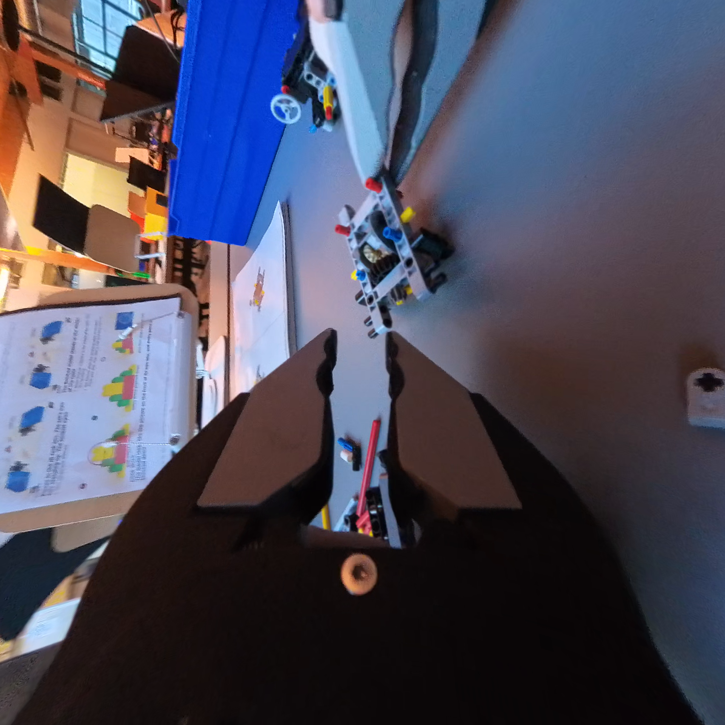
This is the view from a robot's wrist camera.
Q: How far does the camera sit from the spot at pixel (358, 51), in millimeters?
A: approximately 115 millimeters
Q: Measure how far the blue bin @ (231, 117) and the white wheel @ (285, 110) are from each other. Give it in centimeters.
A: approximately 14.7 centimeters
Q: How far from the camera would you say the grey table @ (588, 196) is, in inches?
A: approximately 4.3 inches
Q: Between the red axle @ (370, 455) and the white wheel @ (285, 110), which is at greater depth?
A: the white wheel
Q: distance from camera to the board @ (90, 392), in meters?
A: approximately 0.422 meters
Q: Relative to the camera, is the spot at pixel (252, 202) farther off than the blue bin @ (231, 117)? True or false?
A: true
